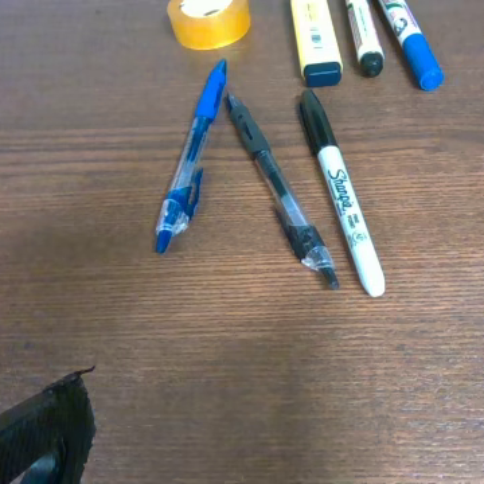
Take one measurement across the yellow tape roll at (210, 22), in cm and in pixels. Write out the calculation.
Physical size ≈ 5.2 cm
Edges: (172, 24), (249, 24)
Size in pixels = 249 − 172 = 77 px
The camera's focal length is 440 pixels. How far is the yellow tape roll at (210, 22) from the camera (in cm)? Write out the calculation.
Depth = focal length × physical size ÷ size in pixels = 440 × 5.2 ÷ 77 = 29.7 cm
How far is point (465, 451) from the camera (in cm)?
16.7
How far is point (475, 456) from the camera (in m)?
0.17
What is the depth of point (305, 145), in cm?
25.2
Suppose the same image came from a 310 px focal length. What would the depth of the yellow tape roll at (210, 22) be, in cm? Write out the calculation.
Depth = focal length × physical size ÷ size in pixels = 310 × 5.2 ÷ 77 = 20.9 cm
